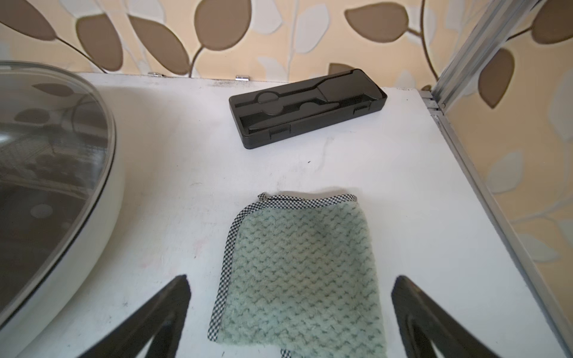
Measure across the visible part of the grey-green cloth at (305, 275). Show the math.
Actual span: about 14.8 cm
Edge pixels: (221, 275), (376, 275)
Apparent span = 376 - 221 = 155 px
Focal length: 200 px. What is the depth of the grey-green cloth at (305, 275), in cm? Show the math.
Depth = focal length * actual span / apparent span = 200 * 14.8 / 155 = 19.1 cm
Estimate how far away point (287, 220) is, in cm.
22.2
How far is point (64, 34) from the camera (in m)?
0.330
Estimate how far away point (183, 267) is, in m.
0.193
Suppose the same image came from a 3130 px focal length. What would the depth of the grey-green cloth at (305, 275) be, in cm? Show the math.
Depth = focal length * actual span / apparent span = 3130 * 14.8 / 155 = 298.9 cm
